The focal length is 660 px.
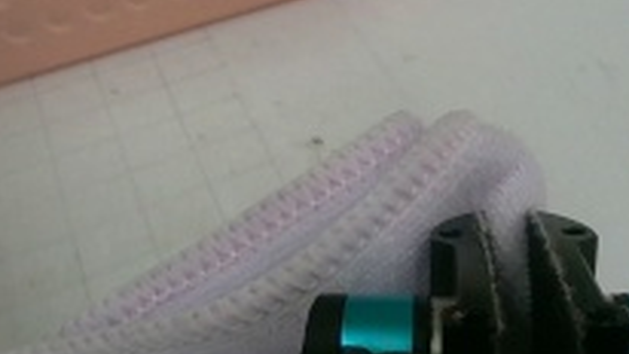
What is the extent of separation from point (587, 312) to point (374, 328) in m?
0.027

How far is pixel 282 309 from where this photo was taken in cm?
16.9

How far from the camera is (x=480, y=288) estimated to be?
0.287 feet

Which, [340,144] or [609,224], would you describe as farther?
[340,144]

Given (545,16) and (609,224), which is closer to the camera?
(609,224)

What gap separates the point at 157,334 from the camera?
177 millimetres

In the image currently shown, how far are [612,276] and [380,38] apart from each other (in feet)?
0.465

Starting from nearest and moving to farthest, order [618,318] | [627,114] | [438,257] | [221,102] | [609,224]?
[618,318], [438,257], [609,224], [627,114], [221,102]

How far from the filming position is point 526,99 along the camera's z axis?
250 mm

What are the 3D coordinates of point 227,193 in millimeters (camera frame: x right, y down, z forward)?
(-29, 6, 239)

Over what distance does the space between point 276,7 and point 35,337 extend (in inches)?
6.55

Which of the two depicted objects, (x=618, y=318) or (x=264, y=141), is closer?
(x=618, y=318)

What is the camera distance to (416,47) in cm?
27.8

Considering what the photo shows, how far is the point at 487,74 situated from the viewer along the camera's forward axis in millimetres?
261

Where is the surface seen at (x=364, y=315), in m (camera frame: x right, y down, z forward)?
(0.007, 0.018, 0.087)

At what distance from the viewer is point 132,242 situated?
0.231 meters

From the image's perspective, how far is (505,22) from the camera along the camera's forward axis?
0.924ft

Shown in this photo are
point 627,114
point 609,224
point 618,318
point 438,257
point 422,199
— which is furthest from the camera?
point 627,114

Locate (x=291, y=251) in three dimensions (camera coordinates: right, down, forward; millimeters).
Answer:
(-5, 20, 176)

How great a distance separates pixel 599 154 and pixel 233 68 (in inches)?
5.80

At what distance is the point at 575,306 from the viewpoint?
0.258 ft

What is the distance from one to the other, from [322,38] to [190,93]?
5.8cm

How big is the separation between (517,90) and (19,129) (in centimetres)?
18.8
